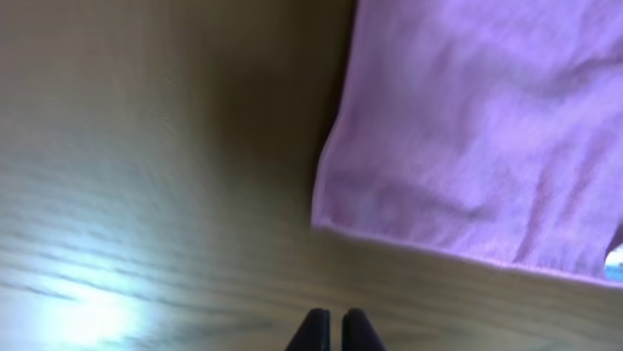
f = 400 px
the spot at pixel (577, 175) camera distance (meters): 0.256
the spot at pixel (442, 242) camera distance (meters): 0.226
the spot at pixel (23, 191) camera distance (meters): 0.169
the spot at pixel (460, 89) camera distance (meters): 0.222
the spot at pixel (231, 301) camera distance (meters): 0.200
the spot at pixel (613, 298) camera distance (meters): 0.287
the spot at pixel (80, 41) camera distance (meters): 0.168
